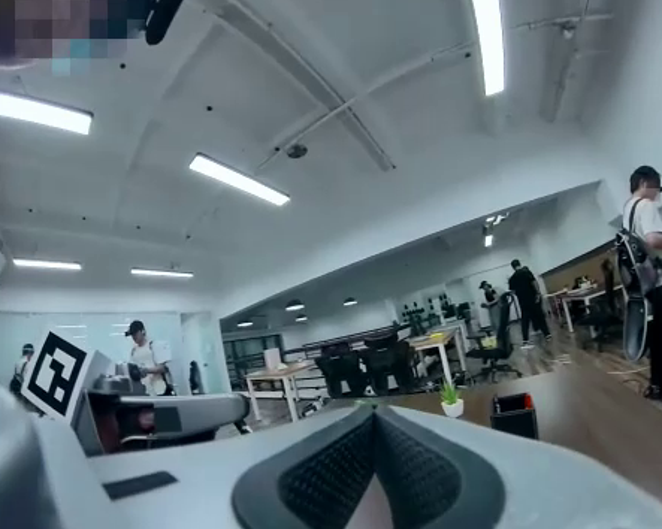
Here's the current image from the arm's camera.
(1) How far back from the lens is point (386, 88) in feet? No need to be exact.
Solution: Around 7 ft.
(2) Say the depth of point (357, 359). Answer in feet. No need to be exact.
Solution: 8 ft, roughly.
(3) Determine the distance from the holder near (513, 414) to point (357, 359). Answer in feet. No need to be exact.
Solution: 7 ft or so.
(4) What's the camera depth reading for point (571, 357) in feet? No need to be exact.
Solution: Looks like 6 ft.
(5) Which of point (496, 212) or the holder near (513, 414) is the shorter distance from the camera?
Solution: Closer: the holder near (513, 414)
